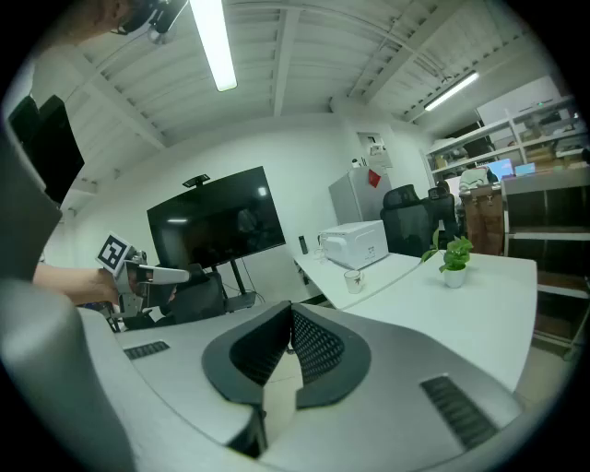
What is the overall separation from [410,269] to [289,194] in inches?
56.24

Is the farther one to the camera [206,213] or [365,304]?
[206,213]

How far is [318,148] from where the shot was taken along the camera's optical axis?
66.61 inches

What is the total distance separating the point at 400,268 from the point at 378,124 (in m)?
2.28

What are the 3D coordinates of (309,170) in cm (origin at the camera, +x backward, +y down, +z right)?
(-168.4, -84.1, 21.9)

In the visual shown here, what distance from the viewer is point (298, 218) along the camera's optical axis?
1.69 metres

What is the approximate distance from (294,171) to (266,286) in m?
1.47

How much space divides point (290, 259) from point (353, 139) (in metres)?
1.83

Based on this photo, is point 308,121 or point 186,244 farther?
point 308,121

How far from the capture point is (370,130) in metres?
1.60

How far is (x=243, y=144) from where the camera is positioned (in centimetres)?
155.0

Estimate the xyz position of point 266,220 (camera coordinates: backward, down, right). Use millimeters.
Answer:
(-1128, -121, -209)

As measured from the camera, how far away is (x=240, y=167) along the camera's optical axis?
1560 mm

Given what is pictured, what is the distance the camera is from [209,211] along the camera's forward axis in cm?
105.2

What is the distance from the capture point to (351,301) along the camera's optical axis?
21.22 inches

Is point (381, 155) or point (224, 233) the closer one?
point (224, 233)

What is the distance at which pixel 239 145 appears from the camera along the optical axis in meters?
1.54

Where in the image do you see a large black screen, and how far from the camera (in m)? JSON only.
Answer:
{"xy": [216, 225], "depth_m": 1.067}
